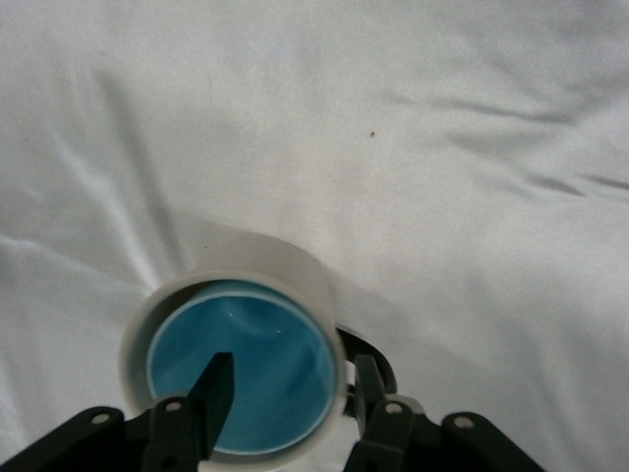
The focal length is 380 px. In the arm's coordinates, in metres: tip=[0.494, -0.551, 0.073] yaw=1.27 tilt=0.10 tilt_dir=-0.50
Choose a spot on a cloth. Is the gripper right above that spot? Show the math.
Cloth: pixel (435, 145)
Going straight down, the gripper lands at: (298, 349)
Error right in the image ≈ 0.079 m
Error up in the image ≈ 0.104 m
Image right, in the arm's axes = (cos(yaw), sin(yaw)) = (cos(1.27), sin(1.27)) = (0.296, 0.955)
Image up, in the arm's axes = (-sin(yaw), cos(yaw)) = (-0.955, 0.296)
Move = error right * image right + error up * image up = 0.079 * (0.296, 0.955) + 0.104 * (-0.955, 0.296) = (-0.076, 0.106) m
Goal = tip + move = (0.494, -0.551) + (-0.076, 0.106) = (0.418, -0.445) m
Length of the move = sqrt((-0.076)^2 + 0.106^2) = 0.130 m
Lined up (within 0.02 m)? 0.130 >= 0.02, so no
